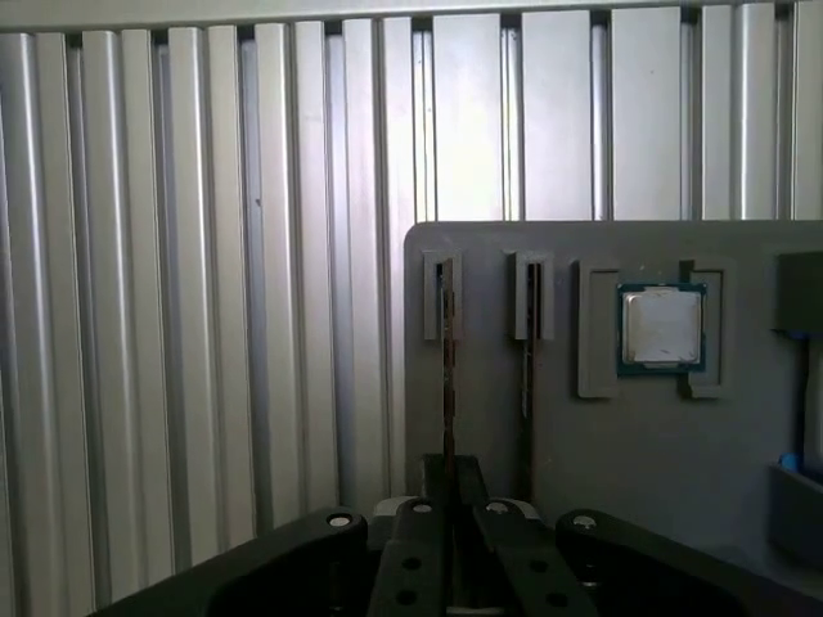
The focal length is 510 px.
Operator: The grey holder plate — depth?
Robot: It's roughly 22.1 centimetres from the lens.
Operator: The square silver CPU chip — depth?
Robot: It's roughly 20.6 centimetres from the lens.
Operator: The square silver CPU chip: how wide?
Robot: About 3.3 centimetres, judging by the image.
